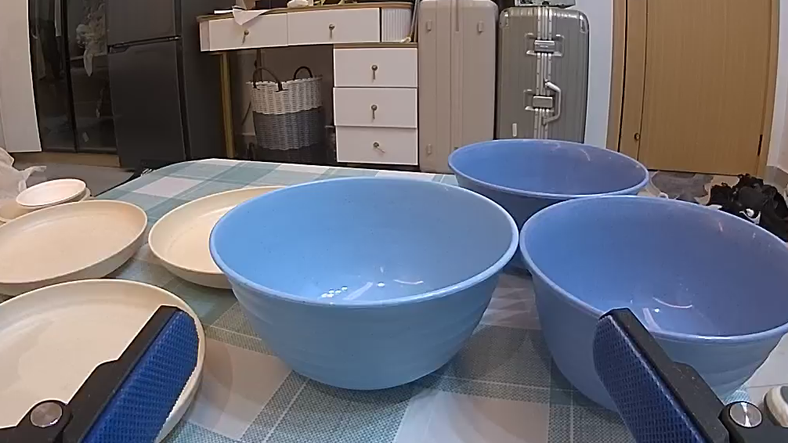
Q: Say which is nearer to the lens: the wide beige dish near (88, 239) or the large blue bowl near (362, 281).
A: the large blue bowl
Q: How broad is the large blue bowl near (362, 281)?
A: ~0.131 metres
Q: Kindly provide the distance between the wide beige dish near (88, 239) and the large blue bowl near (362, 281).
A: ~0.343 metres
